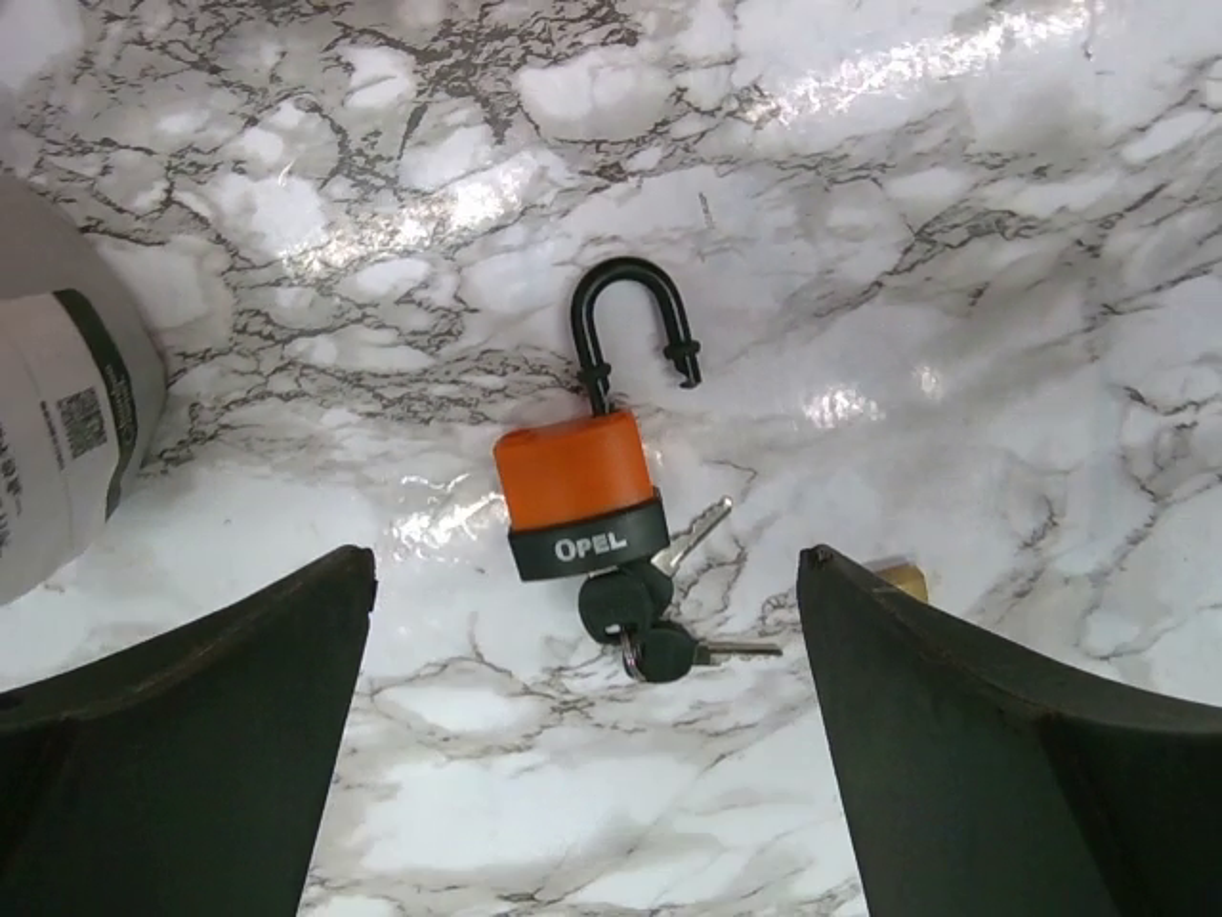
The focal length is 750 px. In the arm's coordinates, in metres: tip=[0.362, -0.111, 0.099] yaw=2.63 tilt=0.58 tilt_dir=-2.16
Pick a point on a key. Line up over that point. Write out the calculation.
Key: pixel (659, 654)
Spot straight below the gripper: (582, 468)
Error right in the picture ≈ 0.024 m
Error up in the picture ≈ -0.071 m
Picture right, in the arm's axes = (cos(yaw), sin(yaw)) = (cos(2.63), sin(2.63)) = (-0.872, 0.490)
Picture up, in the arm's axes = (-sin(yaw), cos(yaw)) = (-0.490, -0.872)
Move = error right × picture right + error up × picture up = 0.024 × (-0.872, 0.490) + (-0.071) × (-0.490, -0.872) = (0.014, 0.074) m
New position = tip + move = (0.362, -0.111) + (0.014, 0.074) = (0.376, -0.037) m
Distance to move = √(0.014² + 0.074²) = 0.075 m
Lined up already (within 0.02 m)? 0.075 ≥ 0.02, so no
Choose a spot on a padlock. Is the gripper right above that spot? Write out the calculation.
Padlock: pixel (583, 501)
Spot straight below the gripper: (582, 468)
Error right in the picture ≈ 0.000 m
Error up in the picture ≈ -0.009 m
Picture right, in the arm's axes = (cos(yaw), sin(yaw)) = (cos(2.63), sin(2.63)) = (-0.872, 0.490)
Picture up, in the arm's axes = (-sin(yaw), cos(yaw)) = (-0.490, -0.872)
Move = error right × picture right + error up × picture up = 0.000 × (-0.872, 0.490) + (-0.009) × (-0.490, -0.872) = (0.004, 0.008) m
New position = tip + move = (0.362, -0.111) + (0.004, 0.008) = (0.366, -0.103) m
Distance to move = √(0.004² + 0.008²) = 0.009 m
Lined up (within 0.02 m)? 0.009 < 0.02, so yes
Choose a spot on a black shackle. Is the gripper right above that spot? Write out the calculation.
Black shackle: pixel (680, 348)
Spot straight below the gripper: (582, 468)
Error right in the picture ≈ 0.028 m
Error up in the picture ≈ 0.032 m
Picture right, in the arm's axes = (cos(yaw), sin(yaw)) = (cos(2.63), sin(2.63)) = (-0.872, 0.490)
Picture up, in the arm's axes = (-sin(yaw), cos(yaw)) = (-0.490, -0.872)
Move = error right × picture right + error up × picture up = 0.028 × (-0.872, 0.490) + 0.032 × (-0.490, -0.872) = (-0.040, -0.014) m
New position = tip + move = (0.362, -0.111) + (-0.040, -0.014) = (0.322, -0.125) m
Distance to move = √((-0.040)² + (-0.014)²) = 0.042 m
Lined up (within 0.02 m)? 0.042 ≥ 0.02, so no
